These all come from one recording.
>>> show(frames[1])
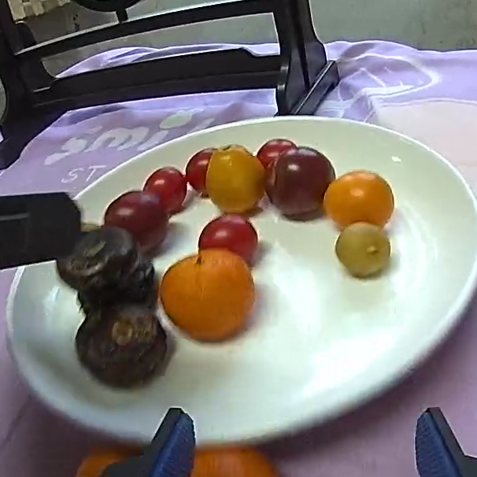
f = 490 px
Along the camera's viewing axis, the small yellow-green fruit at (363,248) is 0.232 m out.
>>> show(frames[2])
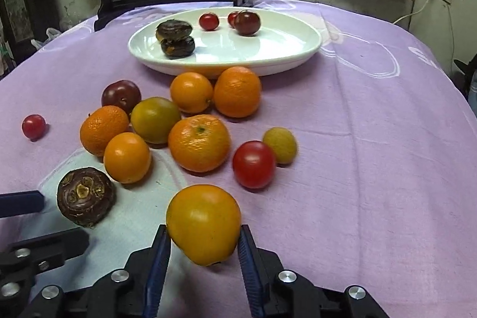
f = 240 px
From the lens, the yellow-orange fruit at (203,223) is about 0.102 m away.
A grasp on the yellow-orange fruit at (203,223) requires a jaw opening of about 0.038 m.
